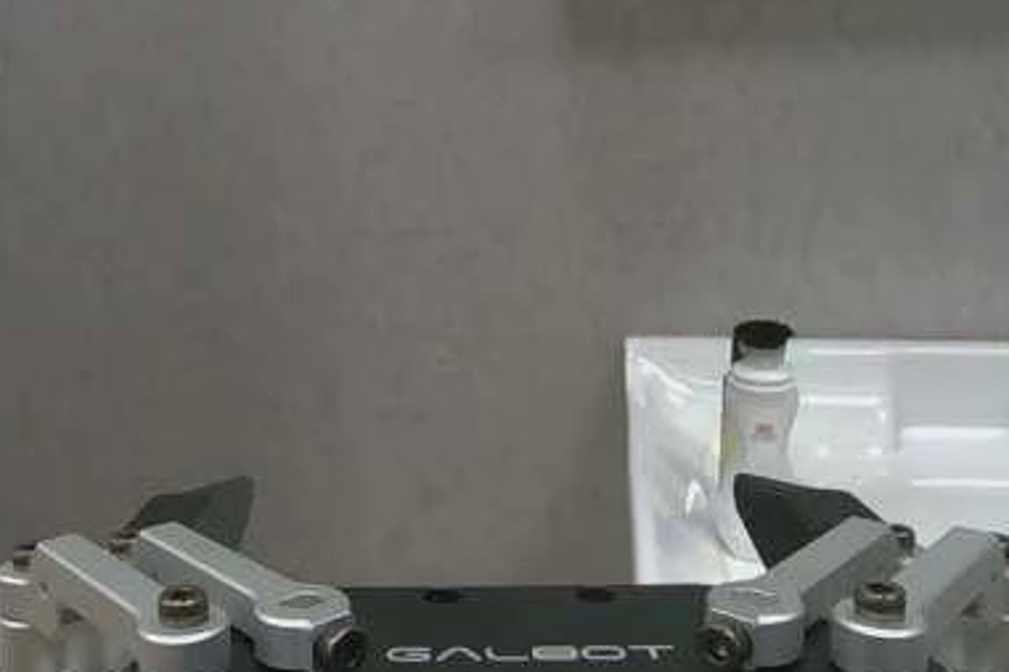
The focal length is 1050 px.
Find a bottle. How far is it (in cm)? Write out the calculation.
Pixel: (758, 400)
Edge pixels: (722, 438), (788, 444)
Apparent size = √((788 - 722)² + (444 - 438)²) = 66 px
Actual size ≈ 3.8 cm
Distance from the camera = focal length × actual size / apparent size = 1050 × 3.8 / 66 = 60.5 cm
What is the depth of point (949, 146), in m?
0.821
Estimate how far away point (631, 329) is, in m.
0.884
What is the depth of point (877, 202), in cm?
83.7
